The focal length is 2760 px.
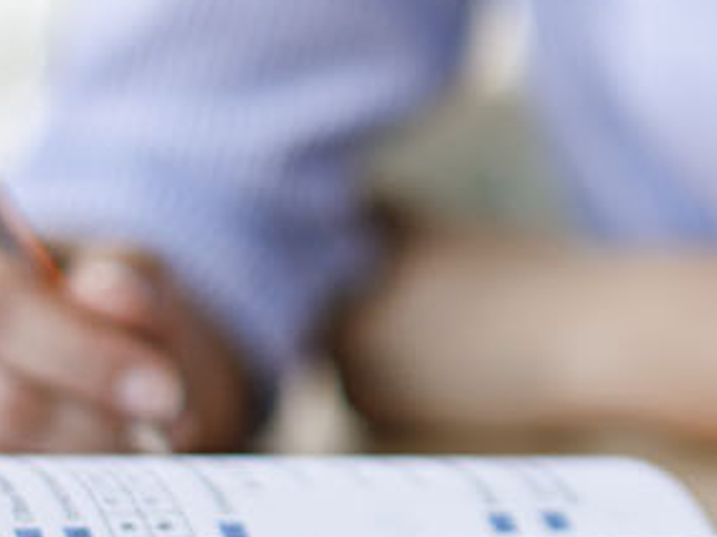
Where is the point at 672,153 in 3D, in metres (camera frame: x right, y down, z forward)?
(0.15, -0.06, 1.34)

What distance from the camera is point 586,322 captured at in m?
1.25

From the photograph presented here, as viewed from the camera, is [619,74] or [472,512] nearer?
[472,512]

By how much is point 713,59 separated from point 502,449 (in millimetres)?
201

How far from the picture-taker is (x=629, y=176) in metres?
1.40

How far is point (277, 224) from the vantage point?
126 centimetres

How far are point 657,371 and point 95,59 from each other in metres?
0.29

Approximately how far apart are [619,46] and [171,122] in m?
0.21

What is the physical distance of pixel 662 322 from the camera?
4.01 ft

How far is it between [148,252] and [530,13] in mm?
291

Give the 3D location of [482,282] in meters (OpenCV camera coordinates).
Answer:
(0.06, 0.01, 1.30)

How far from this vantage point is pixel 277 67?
1299 millimetres

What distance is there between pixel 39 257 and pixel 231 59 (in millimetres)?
316

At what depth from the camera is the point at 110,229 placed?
122cm

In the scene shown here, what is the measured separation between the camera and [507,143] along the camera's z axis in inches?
72.4

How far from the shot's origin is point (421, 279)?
1.31m

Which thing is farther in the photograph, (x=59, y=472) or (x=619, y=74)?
(x=619, y=74)

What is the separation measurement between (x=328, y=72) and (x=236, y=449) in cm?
23

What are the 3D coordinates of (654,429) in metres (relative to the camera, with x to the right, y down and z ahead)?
(0.13, 0.07, 1.23)

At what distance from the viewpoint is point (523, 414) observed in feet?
4.17
